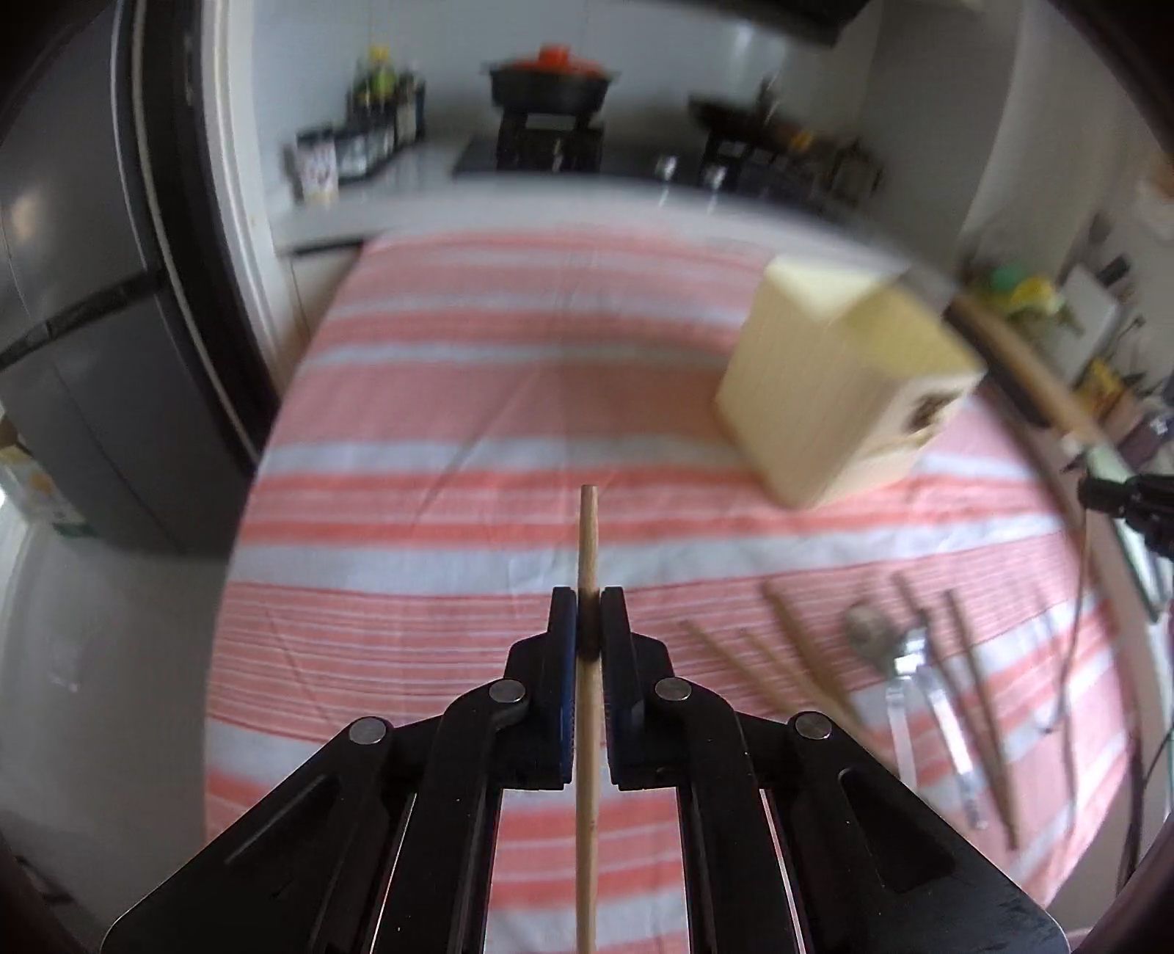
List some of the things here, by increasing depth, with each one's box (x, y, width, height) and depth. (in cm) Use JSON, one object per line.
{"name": "wooden box", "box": [716, 258, 269, 250], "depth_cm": 22.6}
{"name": "metal spoon", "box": [844, 602, 72, 189], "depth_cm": 23.4}
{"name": "striped tablecloth", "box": [206, 230, 925, 721], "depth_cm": 24.8}
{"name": "seasoning bottle", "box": [296, 126, 43, 76], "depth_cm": 42.7}
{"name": "seasoning bottle", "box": [335, 120, 35, 63], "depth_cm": 48.8}
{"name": "black frying pan", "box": [688, 95, 130, 58], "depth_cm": 56.8}
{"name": "black gas stove", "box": [453, 114, 387, 105], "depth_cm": 61.9}

